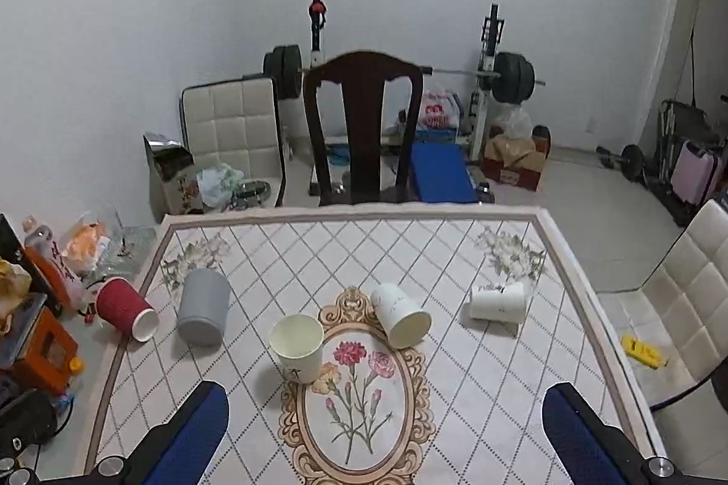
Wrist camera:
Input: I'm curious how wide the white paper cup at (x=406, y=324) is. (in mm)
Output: 59
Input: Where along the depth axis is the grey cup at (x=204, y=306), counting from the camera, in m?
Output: 0.529
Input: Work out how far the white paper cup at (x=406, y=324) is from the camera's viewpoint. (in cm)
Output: 54.4
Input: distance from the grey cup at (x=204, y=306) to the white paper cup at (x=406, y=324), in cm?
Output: 30.5
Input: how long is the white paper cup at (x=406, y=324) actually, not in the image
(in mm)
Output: 101
